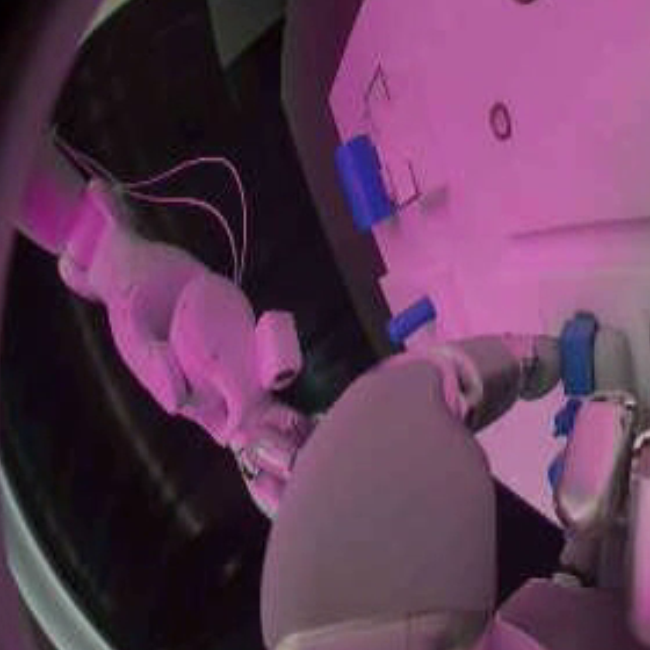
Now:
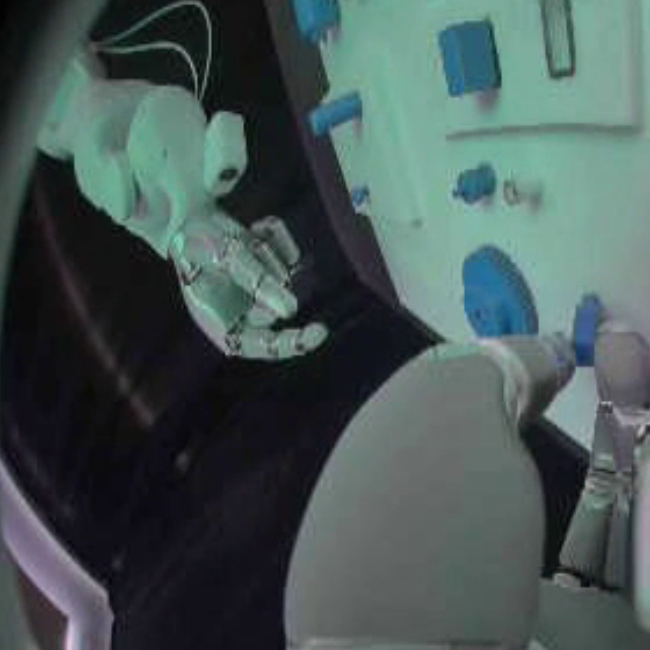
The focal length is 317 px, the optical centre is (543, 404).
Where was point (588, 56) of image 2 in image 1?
out of view
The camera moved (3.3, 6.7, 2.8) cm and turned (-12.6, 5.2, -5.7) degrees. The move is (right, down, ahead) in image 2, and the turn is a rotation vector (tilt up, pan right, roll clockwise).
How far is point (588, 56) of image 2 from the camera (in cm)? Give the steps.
In image 1: out of view, so can't triangulate
Depth ≈ 8.3 cm
